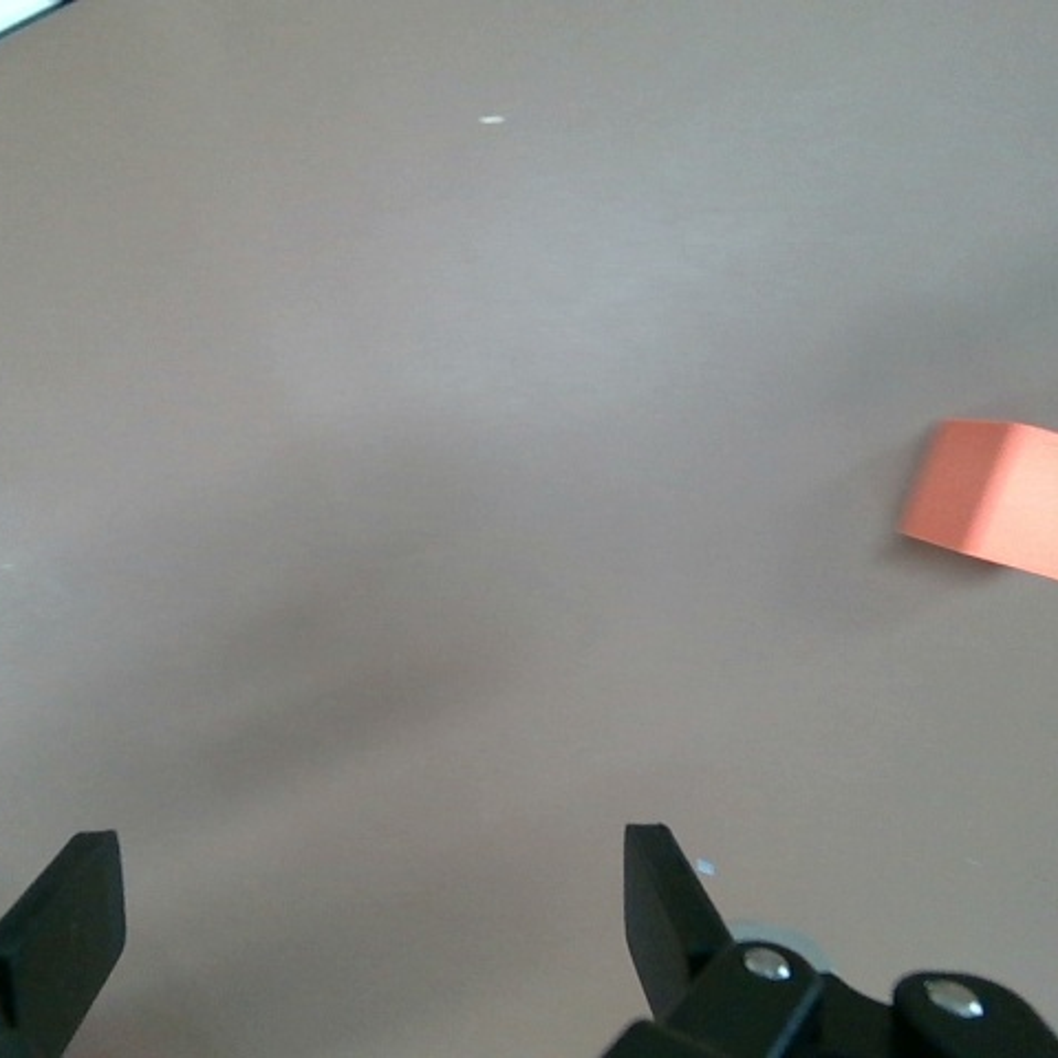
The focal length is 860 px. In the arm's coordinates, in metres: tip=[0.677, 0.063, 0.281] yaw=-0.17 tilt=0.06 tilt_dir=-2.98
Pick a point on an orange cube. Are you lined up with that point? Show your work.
Orange cube: at (1010, 494)
Going straight down, the gripper lands at: (434, 573)
Error right in the image: about 0.258 m
Error up in the image: about 0.044 m
Image right, in the arm's axes = (cos(yaw), sin(yaw)) = (cos(-0.17), sin(-0.17)) = (0.986, -0.169)
Image up, in the arm's axes = (-sin(yaw), cos(yaw)) = (0.169, 0.986)
Move = error right * image right + error up * image up = 0.258 * (0.986, -0.169) + 0.044 * (0.169, 0.986) = (0.262, 0.000) m
Goal = tip + move = (0.677, 0.063) + (0.262, 0.000) = (0.939, 0.063) m
Length of the move = sqrt(0.262^2 + 0.000^2) = 0.262 m
Lined up (within 0.02 m)? 0.262 >= 0.02, so no
